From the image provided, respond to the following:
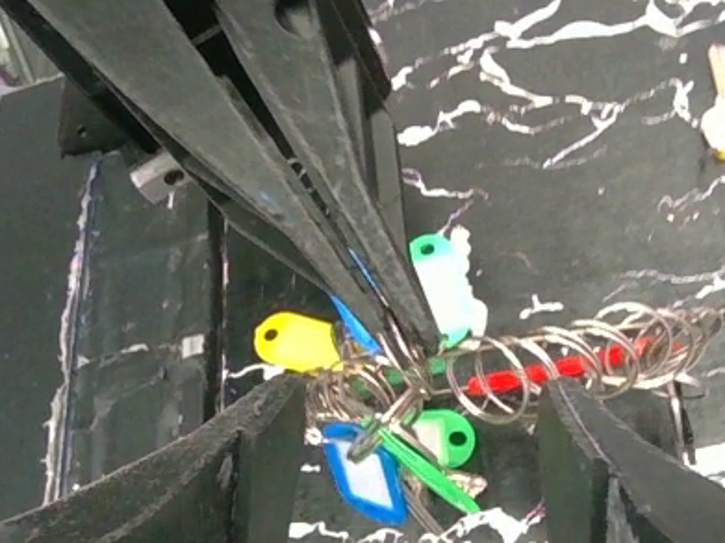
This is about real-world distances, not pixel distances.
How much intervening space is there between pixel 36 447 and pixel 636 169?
271 millimetres

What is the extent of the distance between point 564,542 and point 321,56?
0.365 ft

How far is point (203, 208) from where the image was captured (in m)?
0.38

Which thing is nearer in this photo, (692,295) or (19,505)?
(692,295)

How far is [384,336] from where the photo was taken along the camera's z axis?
184 millimetres

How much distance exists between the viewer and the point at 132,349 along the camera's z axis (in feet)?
1.17

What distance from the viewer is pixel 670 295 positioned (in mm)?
281

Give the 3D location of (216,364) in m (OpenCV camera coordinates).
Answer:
(-0.059, 0.038, 0.340)

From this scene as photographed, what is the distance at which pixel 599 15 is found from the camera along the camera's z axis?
347 millimetres

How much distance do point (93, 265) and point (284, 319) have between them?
4.32 inches

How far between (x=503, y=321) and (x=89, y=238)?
205 millimetres

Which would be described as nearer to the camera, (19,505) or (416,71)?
(19,505)

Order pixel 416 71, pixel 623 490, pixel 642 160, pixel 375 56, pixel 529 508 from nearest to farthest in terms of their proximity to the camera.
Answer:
pixel 623 490 < pixel 375 56 < pixel 529 508 < pixel 642 160 < pixel 416 71

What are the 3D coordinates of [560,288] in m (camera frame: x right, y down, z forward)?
(0.075, 0.006, 0.298)

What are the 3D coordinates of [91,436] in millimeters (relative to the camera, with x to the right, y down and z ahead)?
(-111, 69, 345)

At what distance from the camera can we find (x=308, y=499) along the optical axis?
29.7 cm

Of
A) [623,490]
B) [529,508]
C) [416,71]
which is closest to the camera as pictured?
[623,490]

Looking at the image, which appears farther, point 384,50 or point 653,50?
point 384,50

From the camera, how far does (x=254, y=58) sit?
17.1 cm

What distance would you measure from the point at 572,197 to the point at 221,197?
0.15 m

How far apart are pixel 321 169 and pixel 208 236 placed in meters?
0.20

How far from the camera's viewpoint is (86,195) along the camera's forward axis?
1.325ft

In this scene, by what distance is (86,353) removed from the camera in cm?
36.5
